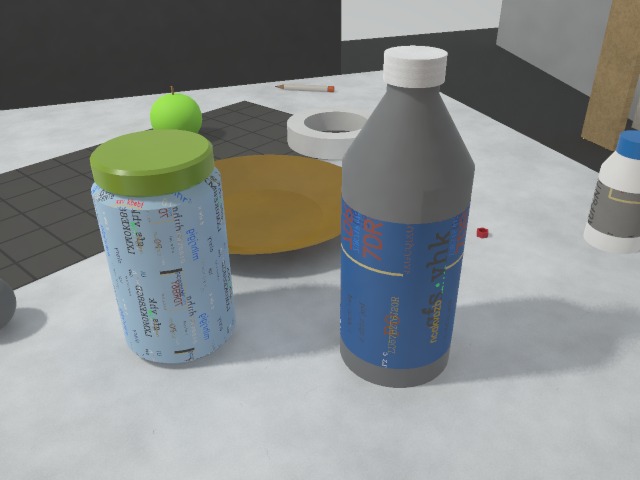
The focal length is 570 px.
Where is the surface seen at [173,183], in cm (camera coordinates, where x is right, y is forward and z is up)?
(-7.6, 29.8, 2.9)

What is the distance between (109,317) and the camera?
0.400 m

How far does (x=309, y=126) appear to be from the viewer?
2.298ft

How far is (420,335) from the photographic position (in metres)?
0.320

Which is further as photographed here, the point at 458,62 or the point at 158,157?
the point at 458,62

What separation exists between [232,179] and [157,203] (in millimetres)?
272

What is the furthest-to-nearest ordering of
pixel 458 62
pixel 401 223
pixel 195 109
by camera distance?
1. pixel 458 62
2. pixel 195 109
3. pixel 401 223

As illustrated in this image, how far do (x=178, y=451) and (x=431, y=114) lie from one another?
21.6 cm

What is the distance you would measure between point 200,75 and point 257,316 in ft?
2.844

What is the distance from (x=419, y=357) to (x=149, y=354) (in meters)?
0.163

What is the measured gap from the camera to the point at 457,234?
298 millimetres

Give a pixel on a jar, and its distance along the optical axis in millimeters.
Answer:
(165, 242), 309 millimeters

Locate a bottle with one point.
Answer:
(403,227)

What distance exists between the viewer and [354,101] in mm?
830

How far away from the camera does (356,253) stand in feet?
1.007

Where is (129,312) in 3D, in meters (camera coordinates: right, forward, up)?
(-0.113, 0.339, -0.043)

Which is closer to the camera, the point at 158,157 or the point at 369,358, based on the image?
the point at 158,157

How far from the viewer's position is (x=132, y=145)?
1.057 ft

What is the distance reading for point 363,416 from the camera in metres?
0.321
